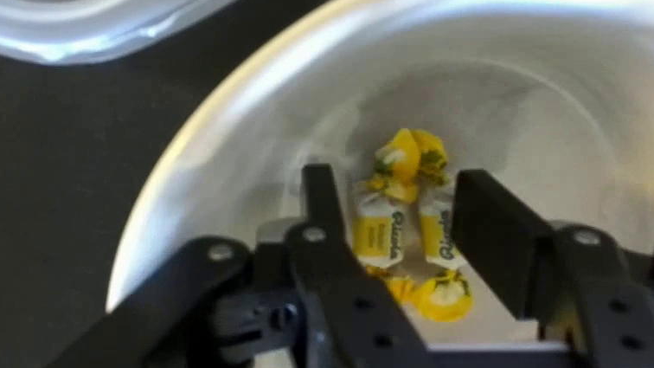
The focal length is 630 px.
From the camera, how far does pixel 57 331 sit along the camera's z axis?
0.208 metres

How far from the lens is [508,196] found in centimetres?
14.6

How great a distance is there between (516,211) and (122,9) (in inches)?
3.60

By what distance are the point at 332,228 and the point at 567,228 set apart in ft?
0.154

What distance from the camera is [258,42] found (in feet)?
0.586

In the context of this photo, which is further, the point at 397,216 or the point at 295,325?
the point at 397,216

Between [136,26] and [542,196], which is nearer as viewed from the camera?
[136,26]

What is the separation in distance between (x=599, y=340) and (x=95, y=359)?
71 millimetres

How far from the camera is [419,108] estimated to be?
178mm

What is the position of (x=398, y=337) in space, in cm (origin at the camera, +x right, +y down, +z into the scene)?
(1.0, 2.2, 9.2)

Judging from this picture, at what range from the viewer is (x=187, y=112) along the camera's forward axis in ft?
0.605

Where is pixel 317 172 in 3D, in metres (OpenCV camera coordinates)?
(-0.003, -0.003, 0.162)

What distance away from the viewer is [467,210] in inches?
6.01

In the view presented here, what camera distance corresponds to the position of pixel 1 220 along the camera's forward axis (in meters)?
0.193

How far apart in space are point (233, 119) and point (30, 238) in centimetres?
11.6

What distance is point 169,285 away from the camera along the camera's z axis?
0.356ft

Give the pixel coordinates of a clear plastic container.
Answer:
[49,31]

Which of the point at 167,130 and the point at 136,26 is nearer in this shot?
the point at 136,26
